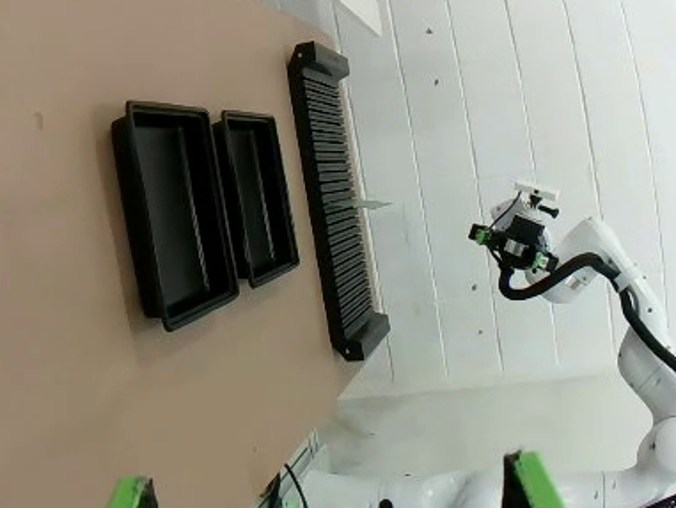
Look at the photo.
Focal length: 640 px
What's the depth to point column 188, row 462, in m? 0.55 metres.
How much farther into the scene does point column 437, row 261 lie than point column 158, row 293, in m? 1.61 metres.
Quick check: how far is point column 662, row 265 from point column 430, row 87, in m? 0.96 metres.
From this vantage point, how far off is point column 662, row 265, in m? 1.92 metres.
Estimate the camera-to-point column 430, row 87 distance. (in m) 2.06 metres.
